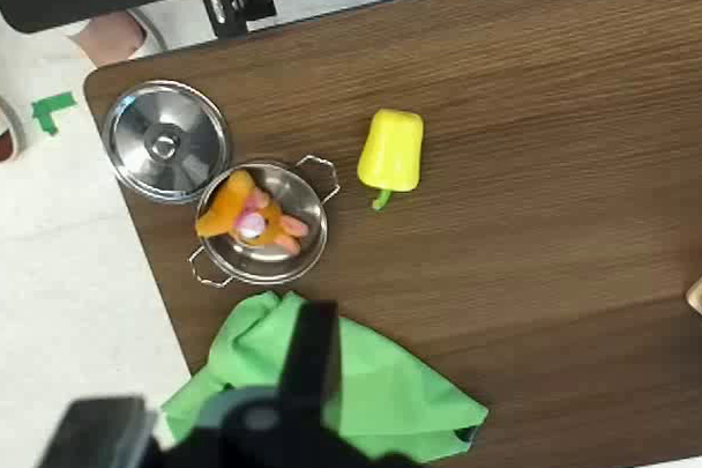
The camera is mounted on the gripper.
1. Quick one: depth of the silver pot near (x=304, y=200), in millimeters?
659 millimeters
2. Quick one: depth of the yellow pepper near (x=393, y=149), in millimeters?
597 millimeters
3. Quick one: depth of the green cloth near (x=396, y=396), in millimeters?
707 millimeters
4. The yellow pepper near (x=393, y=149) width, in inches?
1.8 inches
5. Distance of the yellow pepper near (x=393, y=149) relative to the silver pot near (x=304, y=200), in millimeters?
101 millimeters
